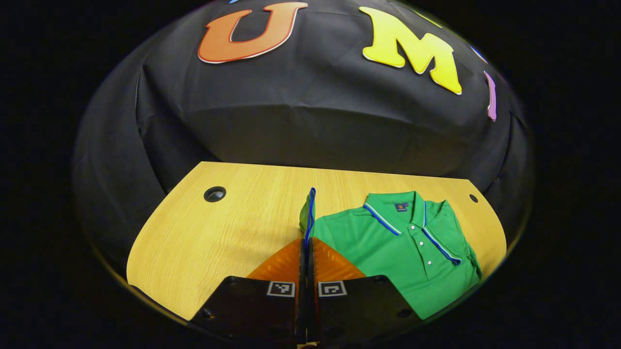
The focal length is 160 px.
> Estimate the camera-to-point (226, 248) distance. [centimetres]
Approx. 18.8 cm.
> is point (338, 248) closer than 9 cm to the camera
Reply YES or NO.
NO.
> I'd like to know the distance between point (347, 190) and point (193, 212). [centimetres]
Approx. 32.8 cm.
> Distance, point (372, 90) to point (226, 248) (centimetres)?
Approx. 43.9 cm.
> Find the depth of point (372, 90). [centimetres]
Approx. 27.1 cm.
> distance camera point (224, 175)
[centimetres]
Approx. 34.6 cm.
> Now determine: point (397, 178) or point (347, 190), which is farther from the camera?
Point (397, 178).
